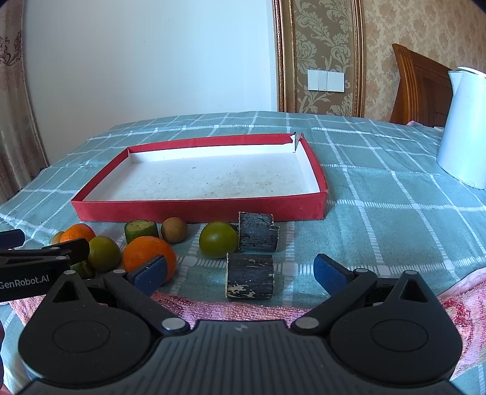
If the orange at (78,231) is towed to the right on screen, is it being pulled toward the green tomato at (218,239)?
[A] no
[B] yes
[B]
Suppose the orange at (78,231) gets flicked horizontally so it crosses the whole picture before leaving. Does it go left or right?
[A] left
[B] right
[B]
